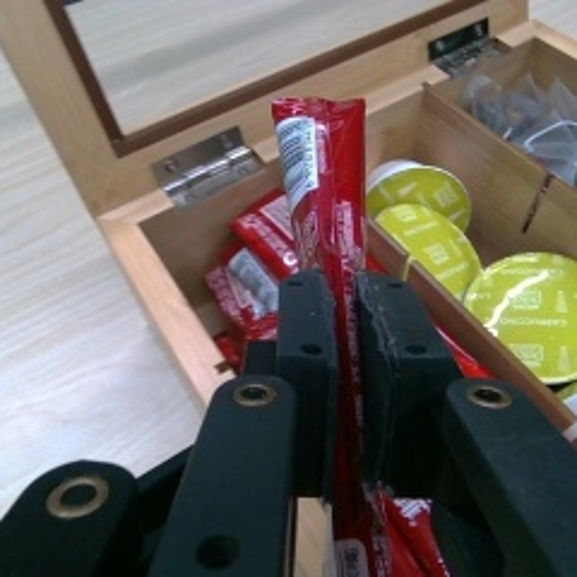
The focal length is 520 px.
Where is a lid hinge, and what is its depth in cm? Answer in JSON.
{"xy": [195, 174], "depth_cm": 20.2}
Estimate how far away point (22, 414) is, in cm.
22.6
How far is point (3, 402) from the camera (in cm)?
23.0
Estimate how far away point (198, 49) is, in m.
0.386
